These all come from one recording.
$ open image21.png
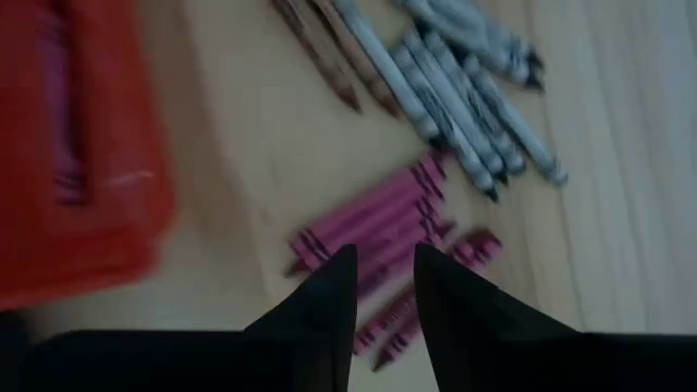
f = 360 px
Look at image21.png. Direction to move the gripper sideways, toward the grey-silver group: right.
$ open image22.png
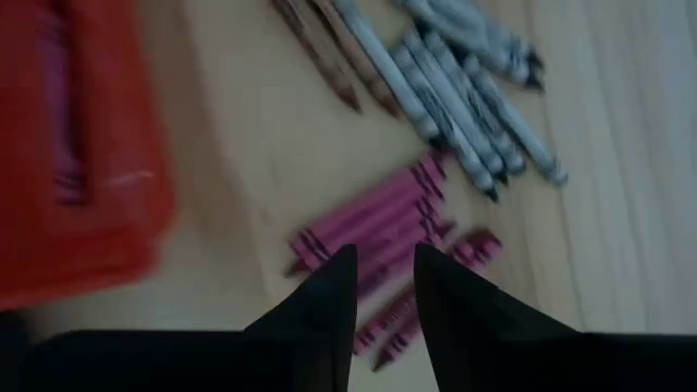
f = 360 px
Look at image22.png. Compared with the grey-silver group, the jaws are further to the left in the image.
